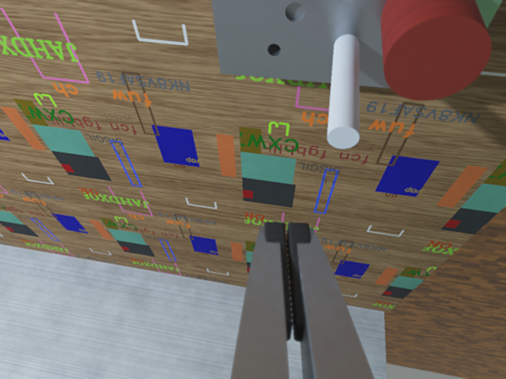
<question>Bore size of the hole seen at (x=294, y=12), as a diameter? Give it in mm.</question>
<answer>9 millimetres</answer>
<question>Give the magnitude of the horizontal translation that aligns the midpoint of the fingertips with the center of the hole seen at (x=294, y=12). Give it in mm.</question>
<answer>27 millimetres</answer>
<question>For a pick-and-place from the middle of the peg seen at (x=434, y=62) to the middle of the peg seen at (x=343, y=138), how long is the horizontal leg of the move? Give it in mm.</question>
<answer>33 millimetres</answer>
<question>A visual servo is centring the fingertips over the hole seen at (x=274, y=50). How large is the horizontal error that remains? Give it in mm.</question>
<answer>19 millimetres</answer>
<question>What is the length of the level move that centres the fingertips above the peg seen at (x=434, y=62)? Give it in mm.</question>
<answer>53 millimetres</answer>
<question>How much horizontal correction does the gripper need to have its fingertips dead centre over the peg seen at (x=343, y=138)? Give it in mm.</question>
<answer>20 millimetres</answer>
